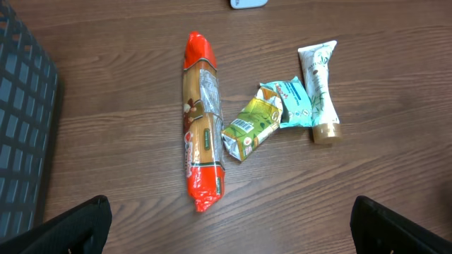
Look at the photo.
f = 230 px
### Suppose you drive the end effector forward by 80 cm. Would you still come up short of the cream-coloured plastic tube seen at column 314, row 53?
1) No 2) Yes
1

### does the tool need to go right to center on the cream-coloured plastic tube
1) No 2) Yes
2

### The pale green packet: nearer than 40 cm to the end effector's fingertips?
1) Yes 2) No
1

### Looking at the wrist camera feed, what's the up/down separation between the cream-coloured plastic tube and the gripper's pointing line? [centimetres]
0.6 cm up

